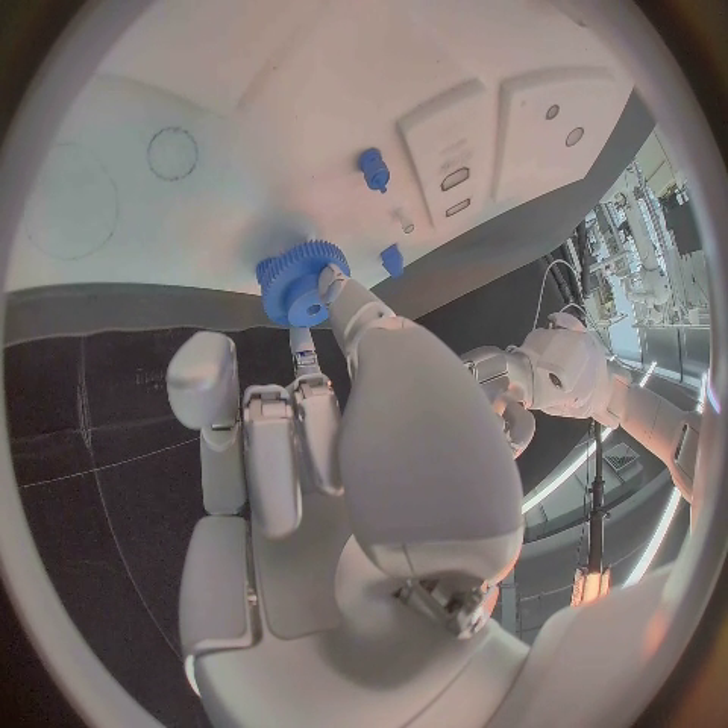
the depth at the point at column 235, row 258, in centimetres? 12.7 cm
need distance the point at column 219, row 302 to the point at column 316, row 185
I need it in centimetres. 13.1 cm
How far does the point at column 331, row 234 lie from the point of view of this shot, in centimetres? 15.0 cm
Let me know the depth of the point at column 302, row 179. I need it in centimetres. 9.5 cm
